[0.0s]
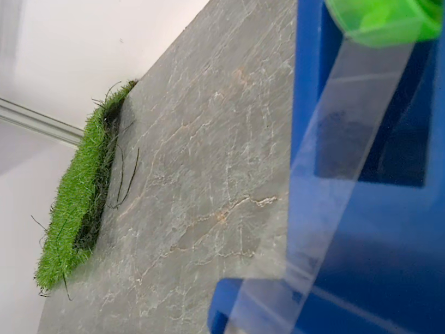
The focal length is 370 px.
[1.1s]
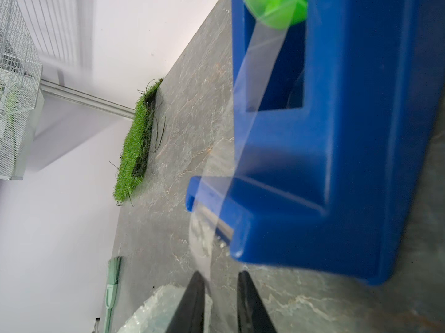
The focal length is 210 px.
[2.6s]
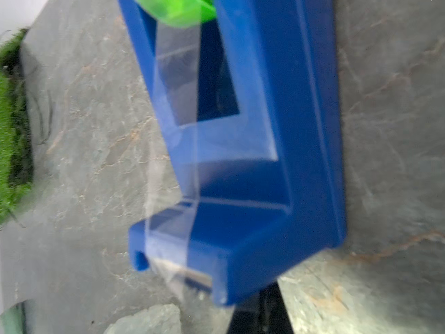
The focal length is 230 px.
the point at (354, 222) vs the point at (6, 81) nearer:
the point at (354, 222)
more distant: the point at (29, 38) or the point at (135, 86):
the point at (29, 38)
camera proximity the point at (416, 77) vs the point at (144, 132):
the point at (416, 77)
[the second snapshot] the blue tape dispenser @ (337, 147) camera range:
2.1 in
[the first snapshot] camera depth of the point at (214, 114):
10.9 in
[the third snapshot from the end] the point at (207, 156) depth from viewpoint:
10.6 in
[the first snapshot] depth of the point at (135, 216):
14.8 in
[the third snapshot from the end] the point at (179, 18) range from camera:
17.2 in
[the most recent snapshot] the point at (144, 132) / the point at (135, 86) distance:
1.5 in
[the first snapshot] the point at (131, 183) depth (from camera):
16.4 in
